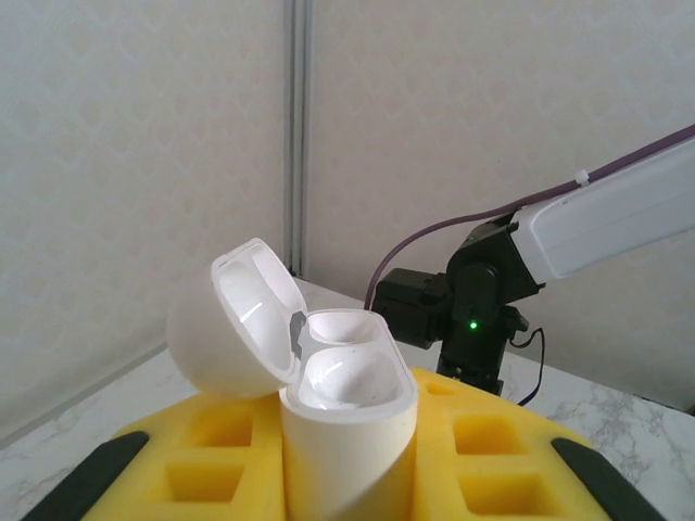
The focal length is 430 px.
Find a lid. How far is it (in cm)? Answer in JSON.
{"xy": [232, 328], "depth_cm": 5.6}
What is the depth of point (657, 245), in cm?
57.8
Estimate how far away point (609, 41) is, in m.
0.528
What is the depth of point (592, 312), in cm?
65.0
